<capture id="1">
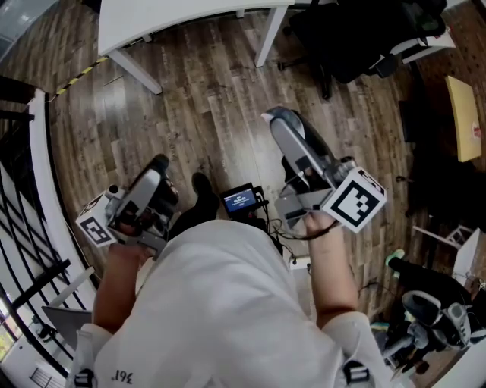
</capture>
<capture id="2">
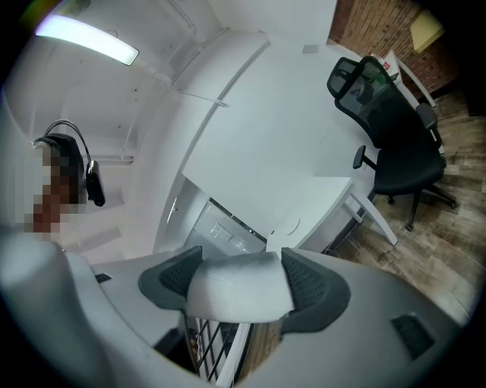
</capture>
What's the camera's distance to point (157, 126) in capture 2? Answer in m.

1.50

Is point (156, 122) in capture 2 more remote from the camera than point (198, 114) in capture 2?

yes

